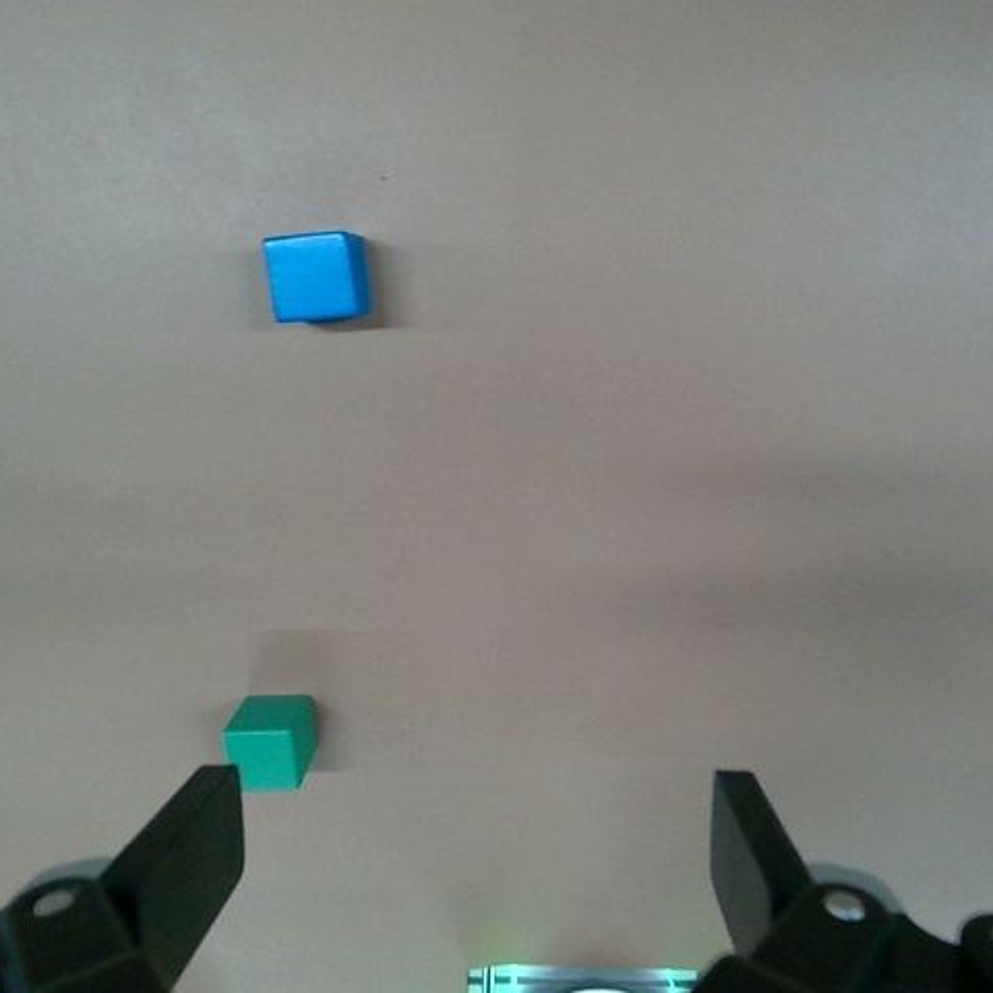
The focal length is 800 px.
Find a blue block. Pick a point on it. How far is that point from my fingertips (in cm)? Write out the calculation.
Where the fingertips would meet: pixel (486, 791), depth ~ 16.4 cm
Blue block: pixel (319, 267), depth ~ 47.2 cm
Ahead = object depth - fingertip depth = 47.2 - 16.4 = 30.8 cm
Right of the fingertips ~ -11.9 cm
Down from the fingertips ~ -19.7 cm
Distance = sqrt(ahead**2 + right**2 + down**2) = sqrt(30.8**2 + (-11.9)**2 + (-19.7)**2) = 38.4 cm
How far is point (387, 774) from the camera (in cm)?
62.0
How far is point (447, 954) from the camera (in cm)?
66.9
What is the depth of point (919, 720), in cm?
61.5
